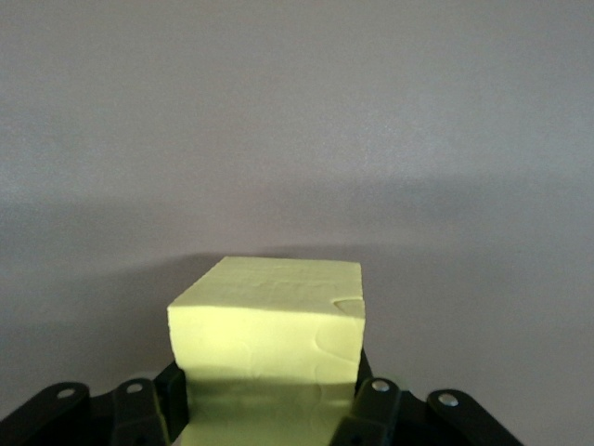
Q1. the depth at the point at (19,352)? A rough figure will do. Reply in plain English.
A1. I'd say 8 inches.

Q2. Find how much deeper the point at (280,51) is than the yellow block at (269,320) in this image. A rough figure will do. Reply in plain English.
A2. By about 4 inches.

Q3. What's the length of the vector from the yellow block at (269,320) to the point at (22,233)? A rough figure will do. Reply in plain English.
A3. Estimated: 6 inches.

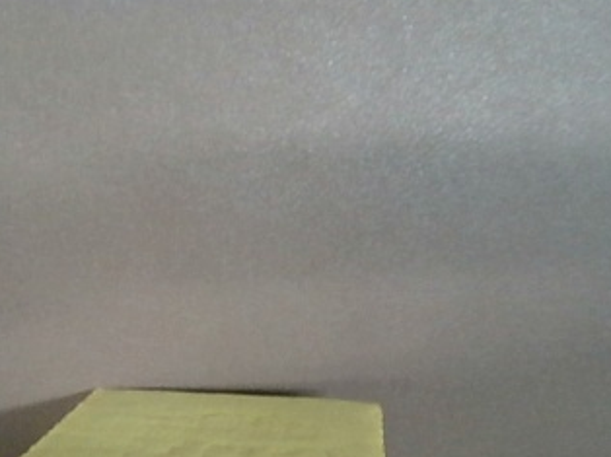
Q4. the depth at the point at (584,199)? A rough figure will do. Reply in plain English.
A4. I'd say 8 inches.

Q5. What's the length of the vector from the point at (20,333) to the point at (273,351)? A rough figure will do. Reply in plain English.
A5. Estimated: 2 inches.

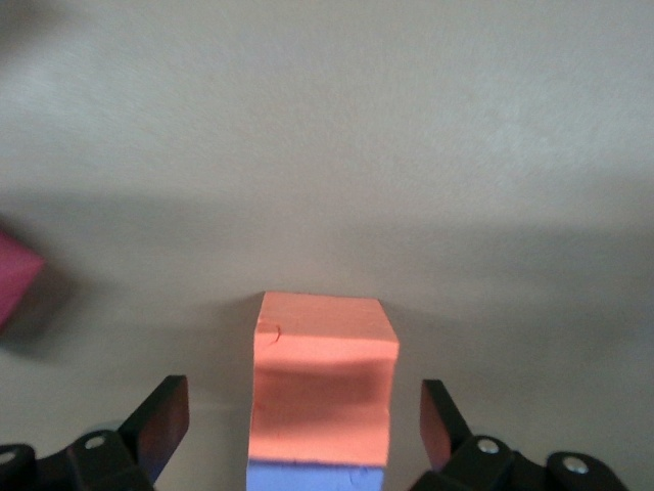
Q6. the depth at the orange block at (322,372)? A rough figure will do. Reply in plain English.
A6. I'd say 7 inches.

Q7. What's the length of the vector from the orange block at (322,372) to the point at (108,353)? A rough figure will do. Reply in plain English.
A7. Estimated: 5 inches.

